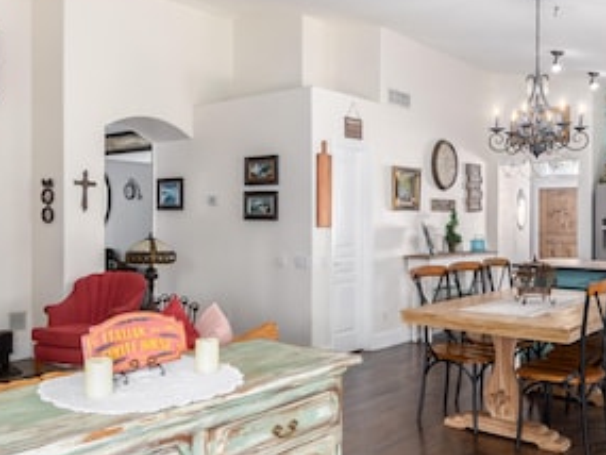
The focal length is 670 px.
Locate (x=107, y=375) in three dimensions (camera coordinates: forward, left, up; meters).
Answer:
(1.89, 0.56, -0.42)

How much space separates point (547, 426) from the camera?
4375 mm

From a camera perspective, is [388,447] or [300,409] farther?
[388,447]

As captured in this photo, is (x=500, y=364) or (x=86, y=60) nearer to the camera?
(x=500, y=364)

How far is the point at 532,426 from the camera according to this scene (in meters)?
4.21

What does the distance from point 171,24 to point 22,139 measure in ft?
6.40

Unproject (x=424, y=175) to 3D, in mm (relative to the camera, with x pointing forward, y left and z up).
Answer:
(7912, -1387, 609)

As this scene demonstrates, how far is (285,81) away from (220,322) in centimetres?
455

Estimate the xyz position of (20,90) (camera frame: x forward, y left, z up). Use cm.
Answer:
(618, 268, 130)

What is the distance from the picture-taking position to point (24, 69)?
6.23 metres

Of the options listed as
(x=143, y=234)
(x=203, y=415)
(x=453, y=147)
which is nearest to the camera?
(x=203, y=415)

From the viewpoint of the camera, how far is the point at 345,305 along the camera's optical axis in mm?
6719

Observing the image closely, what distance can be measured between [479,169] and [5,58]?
234 inches

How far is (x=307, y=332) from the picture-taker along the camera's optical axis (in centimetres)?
634

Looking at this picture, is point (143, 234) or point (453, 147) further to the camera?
point (143, 234)

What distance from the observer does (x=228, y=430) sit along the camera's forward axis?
1.99 metres

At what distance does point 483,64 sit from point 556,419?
5.28 m

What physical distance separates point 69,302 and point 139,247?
3.72ft

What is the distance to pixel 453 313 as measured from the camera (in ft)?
13.7

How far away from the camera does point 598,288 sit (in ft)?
12.7

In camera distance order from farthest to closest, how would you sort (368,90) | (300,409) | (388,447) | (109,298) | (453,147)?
(453,147)
(368,90)
(109,298)
(388,447)
(300,409)

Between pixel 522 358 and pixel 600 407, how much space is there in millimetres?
716

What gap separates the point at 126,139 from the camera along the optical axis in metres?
9.95
